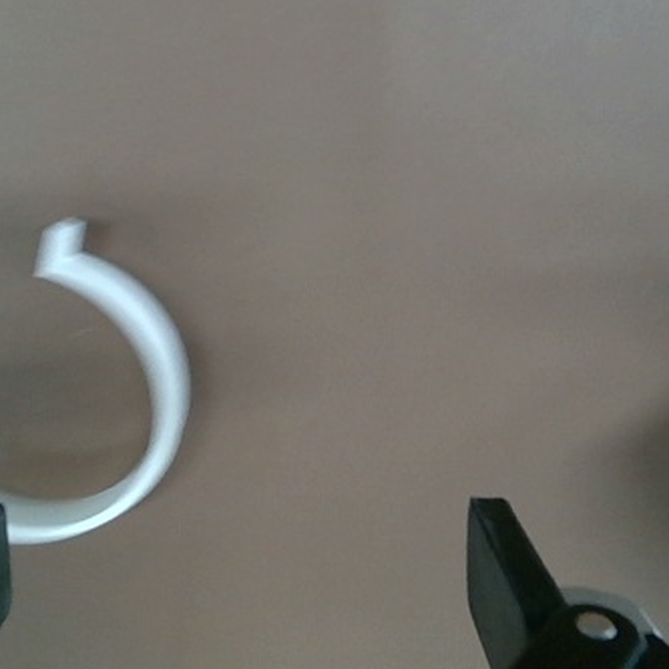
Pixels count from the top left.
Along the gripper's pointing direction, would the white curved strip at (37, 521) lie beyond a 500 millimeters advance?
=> nope
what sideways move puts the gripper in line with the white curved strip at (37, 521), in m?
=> left: 0.132
